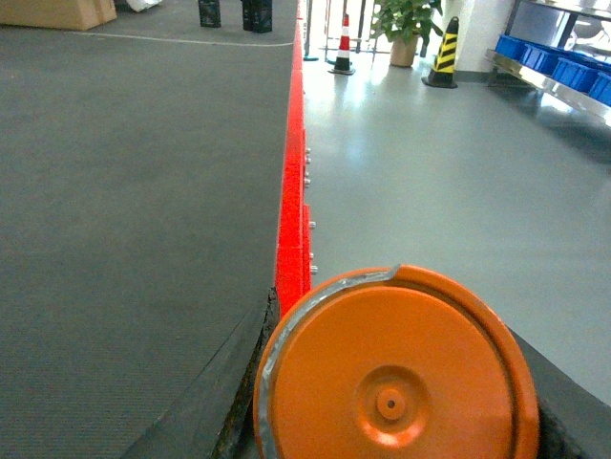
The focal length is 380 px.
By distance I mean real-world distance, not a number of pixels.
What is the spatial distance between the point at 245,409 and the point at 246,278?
34.6cm

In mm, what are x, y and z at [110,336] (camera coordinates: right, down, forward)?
(-180, 88, 342)

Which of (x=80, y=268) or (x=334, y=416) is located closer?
(x=334, y=416)

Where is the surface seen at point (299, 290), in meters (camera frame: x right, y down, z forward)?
(-0.012, 0.055, 0.399)

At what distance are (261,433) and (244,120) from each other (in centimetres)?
76.2

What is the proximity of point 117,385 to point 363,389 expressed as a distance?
302 millimetres

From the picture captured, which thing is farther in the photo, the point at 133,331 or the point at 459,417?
the point at 133,331

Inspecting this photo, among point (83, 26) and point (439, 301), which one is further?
point (83, 26)

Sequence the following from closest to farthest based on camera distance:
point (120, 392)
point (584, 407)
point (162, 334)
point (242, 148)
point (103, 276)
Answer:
point (584, 407), point (120, 392), point (162, 334), point (103, 276), point (242, 148)

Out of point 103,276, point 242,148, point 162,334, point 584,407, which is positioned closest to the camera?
point 584,407

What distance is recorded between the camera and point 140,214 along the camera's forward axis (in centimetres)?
48.9

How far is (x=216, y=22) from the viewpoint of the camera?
61.09 inches

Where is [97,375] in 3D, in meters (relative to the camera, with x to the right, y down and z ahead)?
(-0.172, 0.111, 0.308)

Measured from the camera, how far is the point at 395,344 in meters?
0.064

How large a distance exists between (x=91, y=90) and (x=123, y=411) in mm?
827

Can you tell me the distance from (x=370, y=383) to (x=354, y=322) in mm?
10

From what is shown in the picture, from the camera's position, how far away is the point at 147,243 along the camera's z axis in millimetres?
447

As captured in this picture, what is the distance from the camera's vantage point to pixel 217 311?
372 mm

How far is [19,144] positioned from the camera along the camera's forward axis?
0.626m

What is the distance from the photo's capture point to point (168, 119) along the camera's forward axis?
29.56 inches

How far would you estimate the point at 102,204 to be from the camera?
1.651ft

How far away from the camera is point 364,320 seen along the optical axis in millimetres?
65
